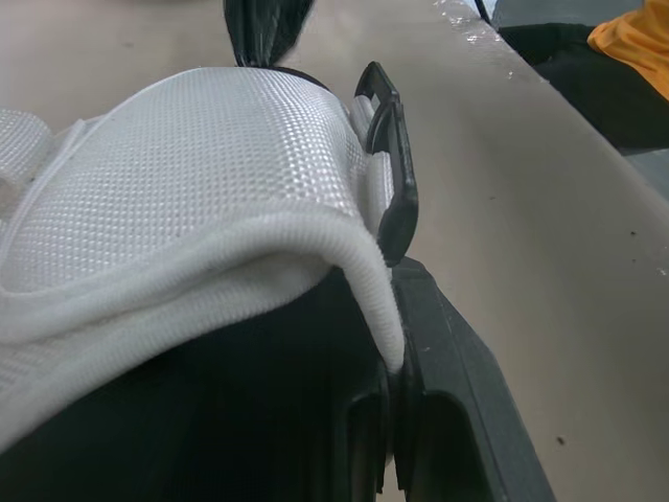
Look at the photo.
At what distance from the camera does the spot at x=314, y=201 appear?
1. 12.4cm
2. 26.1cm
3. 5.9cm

3.

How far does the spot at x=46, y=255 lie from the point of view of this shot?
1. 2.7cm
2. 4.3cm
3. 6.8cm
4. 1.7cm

3.

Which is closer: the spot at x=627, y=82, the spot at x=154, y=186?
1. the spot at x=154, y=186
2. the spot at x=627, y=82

1.

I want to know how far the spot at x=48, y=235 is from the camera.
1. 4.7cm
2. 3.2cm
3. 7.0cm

3.

